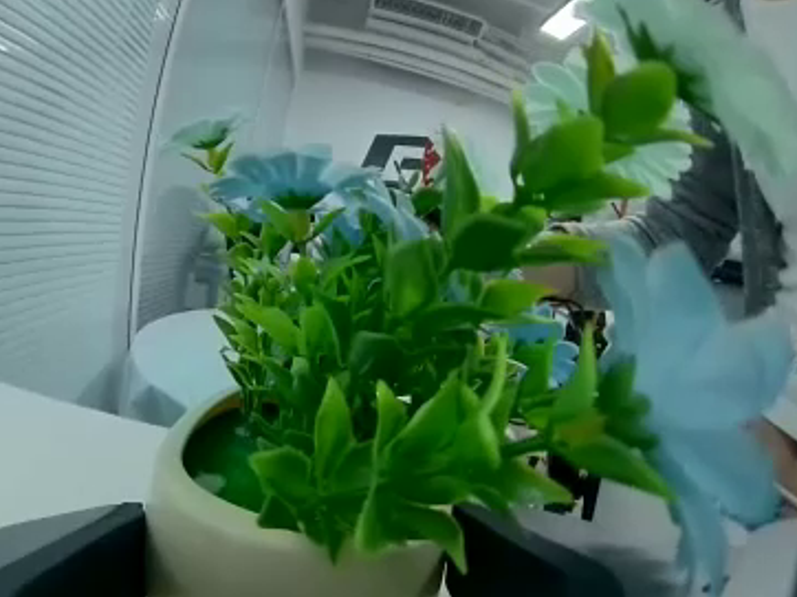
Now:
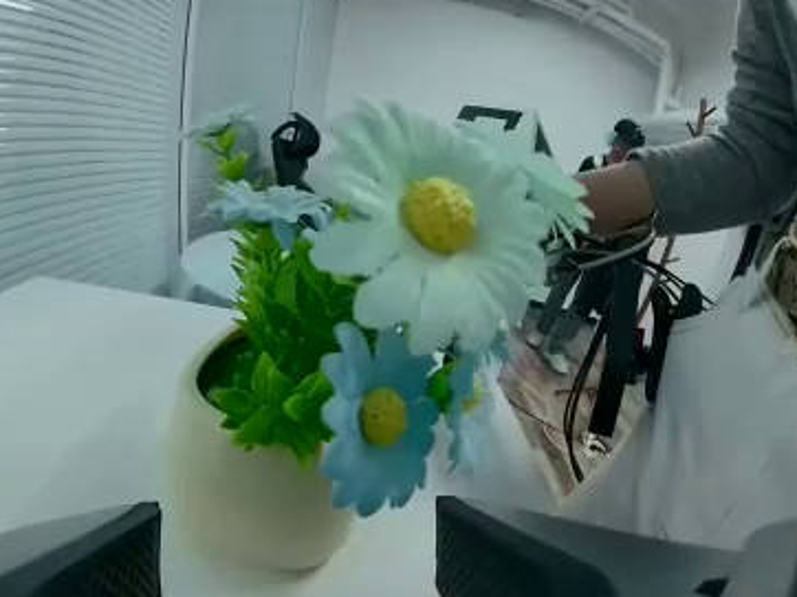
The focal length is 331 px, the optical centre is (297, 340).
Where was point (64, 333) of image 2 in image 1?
[19, 463]
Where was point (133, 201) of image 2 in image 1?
[84, 283]
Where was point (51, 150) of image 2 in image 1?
[4, 230]
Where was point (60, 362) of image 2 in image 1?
[20, 505]
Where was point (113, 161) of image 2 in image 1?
[67, 243]
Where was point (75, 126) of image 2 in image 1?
[32, 205]
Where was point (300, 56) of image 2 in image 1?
[256, 135]
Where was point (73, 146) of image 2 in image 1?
[27, 226]
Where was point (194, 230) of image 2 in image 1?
[143, 310]
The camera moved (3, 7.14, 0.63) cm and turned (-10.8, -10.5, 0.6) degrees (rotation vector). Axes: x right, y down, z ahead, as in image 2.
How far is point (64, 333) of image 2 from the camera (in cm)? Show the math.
Same point in image 1: (19, 463)
Lens distortion: too large to triangulate
Estimated depth ≈ 29.6 cm
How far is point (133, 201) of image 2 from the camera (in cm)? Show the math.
Same point in image 1: (84, 283)
Lens distortion: too large to triangulate
Estimated depth ≈ 68.5 cm
